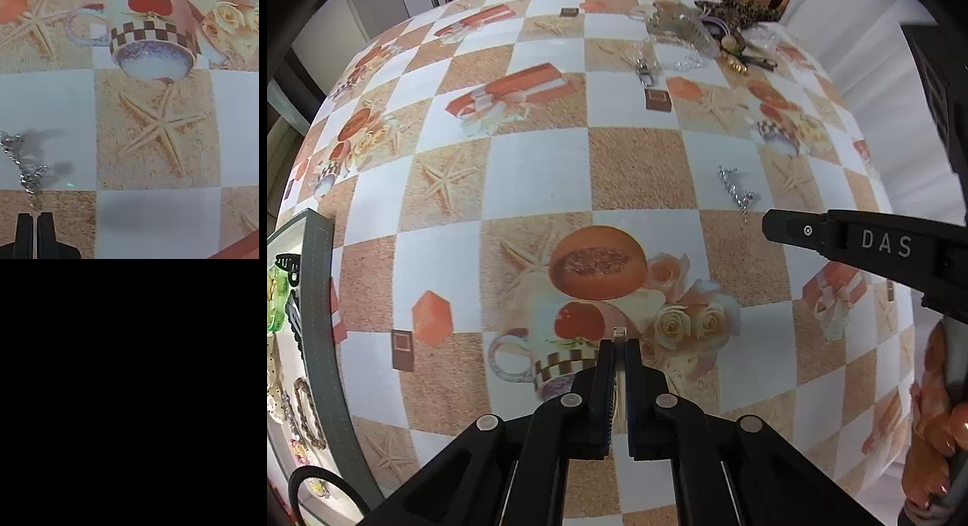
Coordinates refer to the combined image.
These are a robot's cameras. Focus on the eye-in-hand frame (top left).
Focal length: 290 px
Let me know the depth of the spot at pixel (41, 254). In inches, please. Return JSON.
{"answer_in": 3.4}
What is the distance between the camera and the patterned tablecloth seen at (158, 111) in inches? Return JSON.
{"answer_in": 6.2}
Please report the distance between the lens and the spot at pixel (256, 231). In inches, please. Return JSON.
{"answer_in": 5.9}
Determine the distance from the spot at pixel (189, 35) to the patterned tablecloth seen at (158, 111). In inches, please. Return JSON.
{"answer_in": 2.1}
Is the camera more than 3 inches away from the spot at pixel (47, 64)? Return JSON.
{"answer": true}
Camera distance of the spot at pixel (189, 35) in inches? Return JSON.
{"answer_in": 6.6}
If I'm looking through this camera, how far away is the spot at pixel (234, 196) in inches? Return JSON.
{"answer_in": 6.0}
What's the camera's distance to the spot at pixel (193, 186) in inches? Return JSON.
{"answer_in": 5.9}
